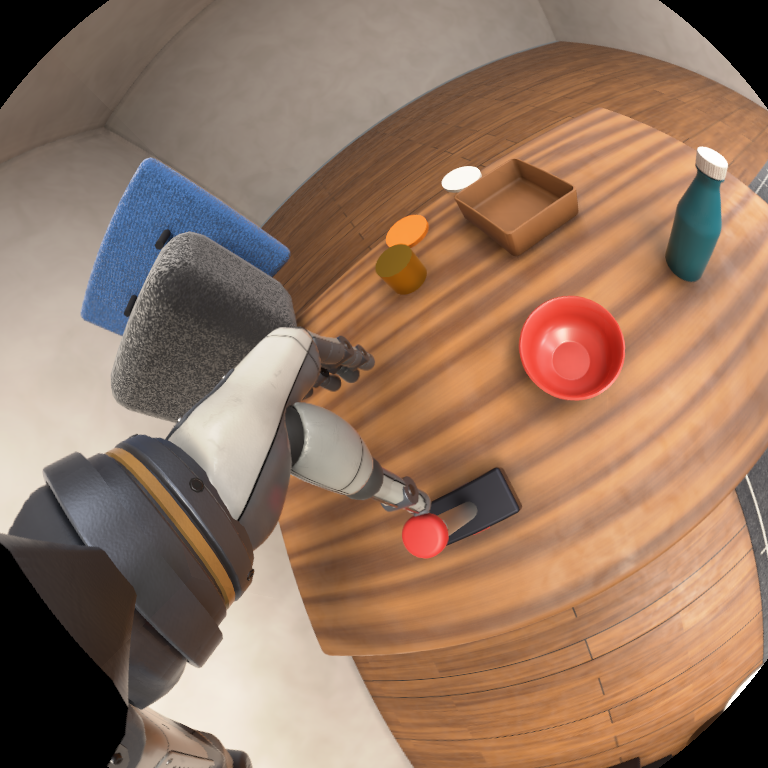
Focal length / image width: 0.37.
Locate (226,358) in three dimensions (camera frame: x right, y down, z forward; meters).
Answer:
(-0.271, -0.044, 0.438)

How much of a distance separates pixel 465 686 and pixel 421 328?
55.96 inches

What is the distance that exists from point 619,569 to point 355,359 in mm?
327

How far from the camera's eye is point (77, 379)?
71.6cm

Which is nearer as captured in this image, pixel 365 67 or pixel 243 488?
pixel 243 488

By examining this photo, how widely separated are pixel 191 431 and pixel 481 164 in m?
2.181

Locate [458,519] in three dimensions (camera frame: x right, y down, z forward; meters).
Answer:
(0.056, 0.103, 0.194)

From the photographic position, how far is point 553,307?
0.255m

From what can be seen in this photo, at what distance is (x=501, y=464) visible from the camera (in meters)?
0.283

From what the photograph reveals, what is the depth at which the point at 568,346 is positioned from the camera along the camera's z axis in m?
0.268

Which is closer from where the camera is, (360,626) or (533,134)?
(360,626)

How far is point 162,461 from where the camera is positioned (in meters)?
0.052

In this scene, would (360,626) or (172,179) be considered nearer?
(360,626)

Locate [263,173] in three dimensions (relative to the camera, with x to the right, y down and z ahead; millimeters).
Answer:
(-1624, -2837, 2860)

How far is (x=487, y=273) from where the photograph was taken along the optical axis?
35.9 cm

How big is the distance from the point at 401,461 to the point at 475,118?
2933 millimetres

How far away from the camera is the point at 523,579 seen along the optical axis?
0.226 meters

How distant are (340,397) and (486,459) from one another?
24.3 centimetres

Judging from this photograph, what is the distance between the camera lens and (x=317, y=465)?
0.098 m

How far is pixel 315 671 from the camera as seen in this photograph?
79.9cm

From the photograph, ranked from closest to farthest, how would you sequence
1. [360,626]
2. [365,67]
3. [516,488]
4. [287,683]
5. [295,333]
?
[295,333], [516,488], [360,626], [287,683], [365,67]

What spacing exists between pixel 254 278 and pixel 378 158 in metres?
2.736

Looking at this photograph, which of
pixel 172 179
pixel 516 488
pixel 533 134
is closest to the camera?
pixel 516 488
